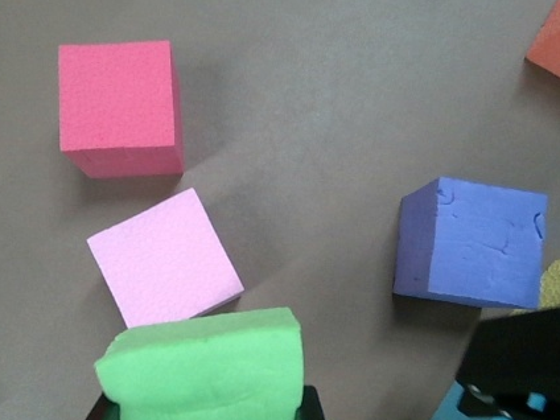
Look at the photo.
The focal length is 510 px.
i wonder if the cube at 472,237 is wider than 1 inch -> Yes
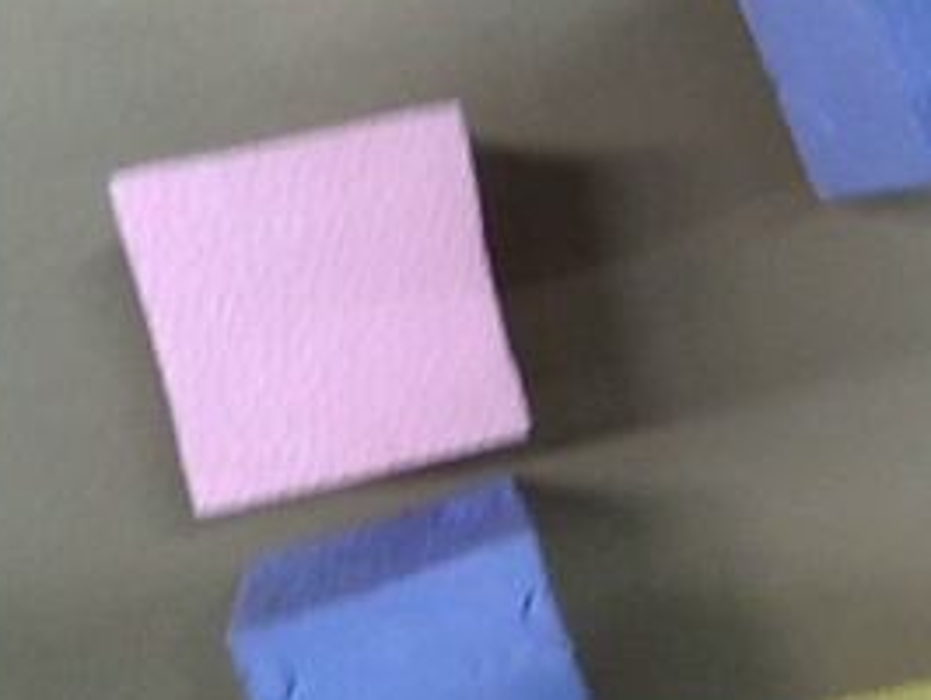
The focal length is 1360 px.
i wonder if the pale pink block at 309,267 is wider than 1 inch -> Yes
